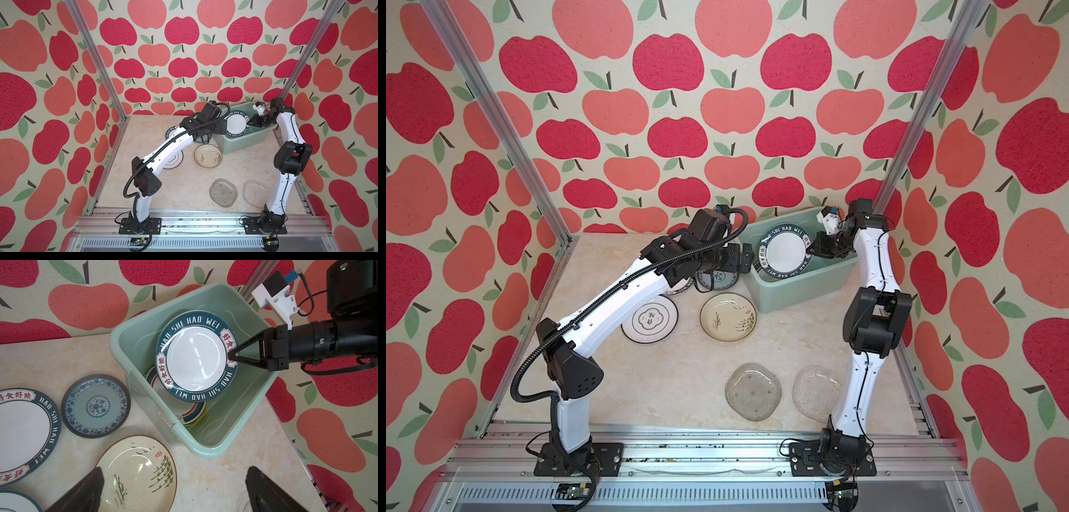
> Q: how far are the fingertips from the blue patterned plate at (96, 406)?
about 338 millimeters
